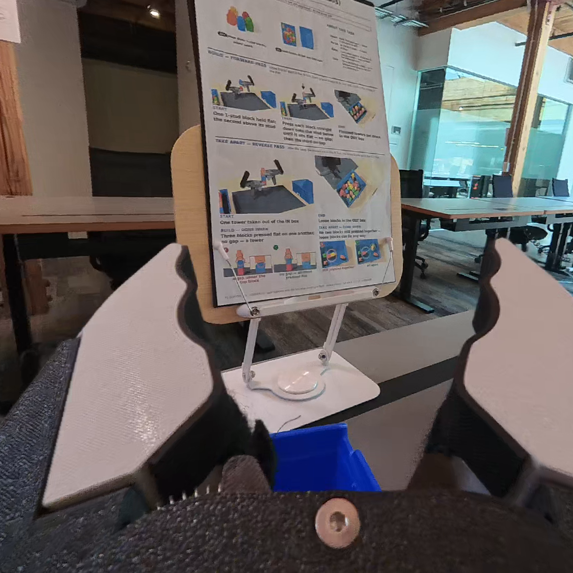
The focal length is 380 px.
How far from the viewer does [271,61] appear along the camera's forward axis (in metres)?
0.474

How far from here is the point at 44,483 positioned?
0.067 meters

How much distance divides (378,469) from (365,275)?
25.4 cm

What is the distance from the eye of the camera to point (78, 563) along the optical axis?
2.24 inches

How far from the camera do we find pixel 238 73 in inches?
17.91

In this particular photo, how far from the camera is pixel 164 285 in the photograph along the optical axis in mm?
107

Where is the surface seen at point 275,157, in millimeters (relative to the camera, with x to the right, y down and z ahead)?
(-8, -166, 477)

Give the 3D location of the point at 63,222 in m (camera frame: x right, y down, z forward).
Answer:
(-0.774, -0.241, 1.477)

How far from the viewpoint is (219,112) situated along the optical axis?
446 mm

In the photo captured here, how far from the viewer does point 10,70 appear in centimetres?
206.4

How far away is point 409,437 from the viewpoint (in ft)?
1.613

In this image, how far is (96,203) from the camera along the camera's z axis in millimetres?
1905

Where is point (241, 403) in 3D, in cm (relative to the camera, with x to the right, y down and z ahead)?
(-5.4, 16.1, 55.6)
